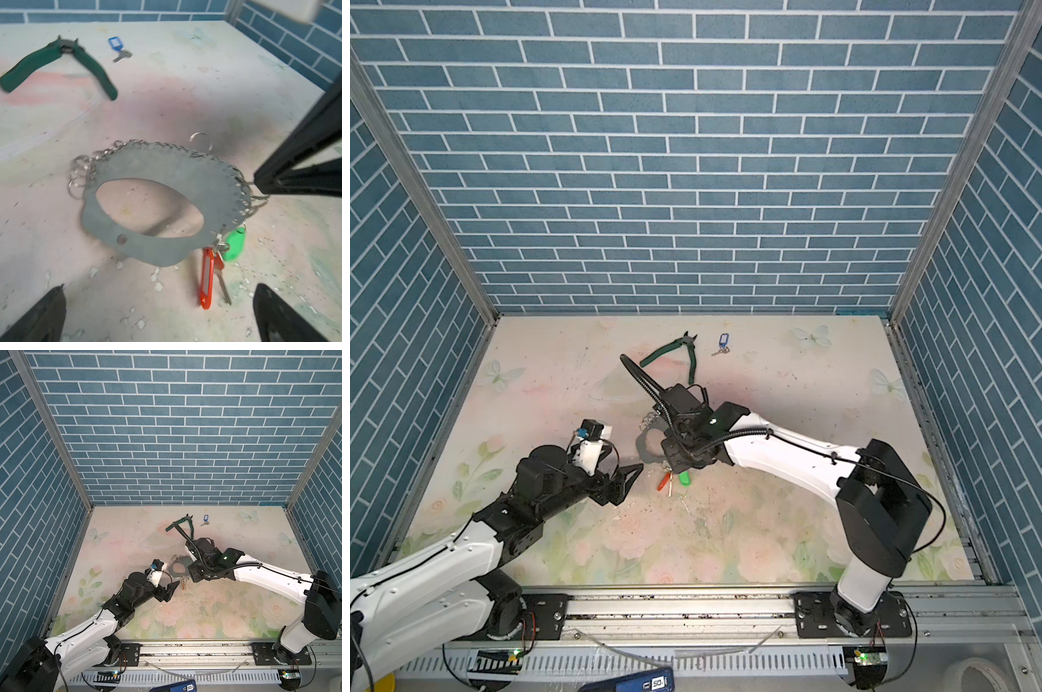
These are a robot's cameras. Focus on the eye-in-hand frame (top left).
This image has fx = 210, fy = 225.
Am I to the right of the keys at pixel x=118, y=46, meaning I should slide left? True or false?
true
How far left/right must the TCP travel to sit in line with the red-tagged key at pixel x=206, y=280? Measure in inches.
1.8 right
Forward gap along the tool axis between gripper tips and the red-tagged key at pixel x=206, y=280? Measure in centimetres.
6.6
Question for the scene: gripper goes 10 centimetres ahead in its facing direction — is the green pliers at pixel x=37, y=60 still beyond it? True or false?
true
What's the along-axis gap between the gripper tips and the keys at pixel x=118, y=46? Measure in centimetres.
42.2
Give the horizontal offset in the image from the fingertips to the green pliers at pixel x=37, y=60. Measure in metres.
0.182 left
